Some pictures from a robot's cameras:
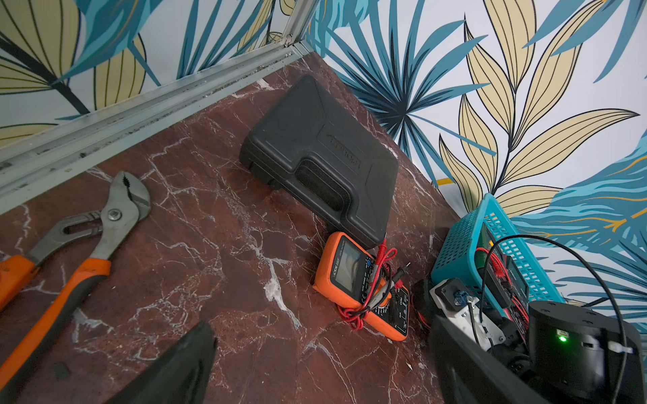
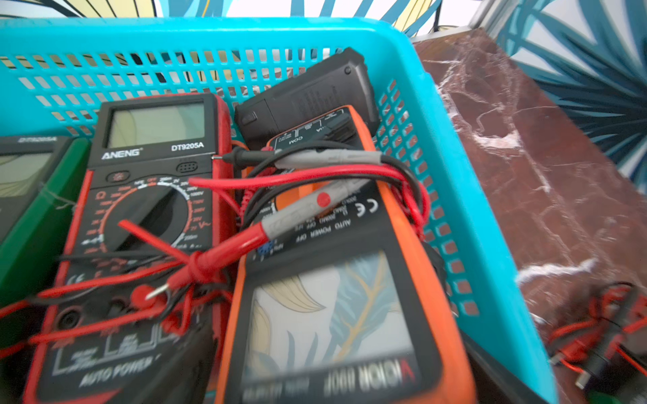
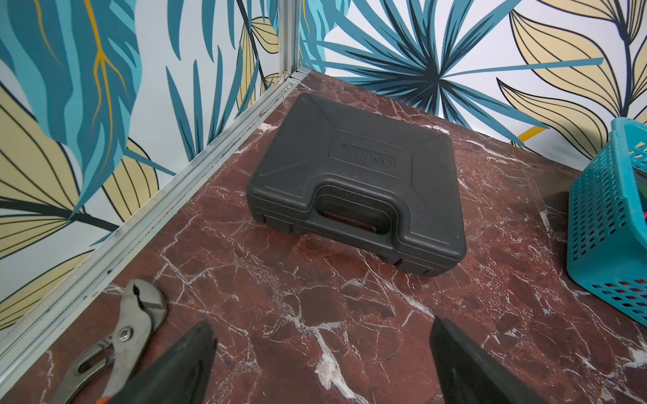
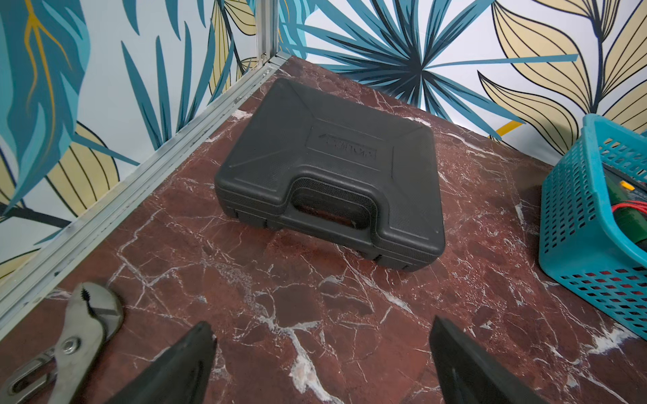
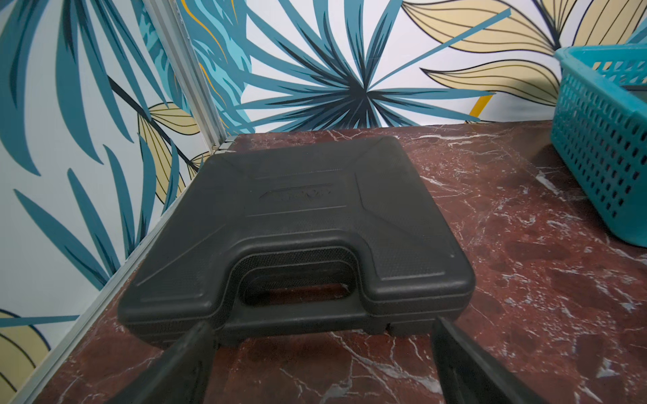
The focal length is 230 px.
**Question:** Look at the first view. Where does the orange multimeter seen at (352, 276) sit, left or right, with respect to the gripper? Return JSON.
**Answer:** {"result": "right"}

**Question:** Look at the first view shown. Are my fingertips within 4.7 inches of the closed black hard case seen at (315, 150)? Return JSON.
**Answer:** {"result": false}

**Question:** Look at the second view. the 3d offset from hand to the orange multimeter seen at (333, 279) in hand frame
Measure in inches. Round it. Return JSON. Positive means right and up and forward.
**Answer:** {"right_in": 0, "up_in": 1, "forward_in": 0}

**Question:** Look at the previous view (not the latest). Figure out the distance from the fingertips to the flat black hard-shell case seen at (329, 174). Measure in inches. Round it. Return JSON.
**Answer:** {"result_in": 6}

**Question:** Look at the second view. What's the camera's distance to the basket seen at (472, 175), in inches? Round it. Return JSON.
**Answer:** {"result_in": 5}

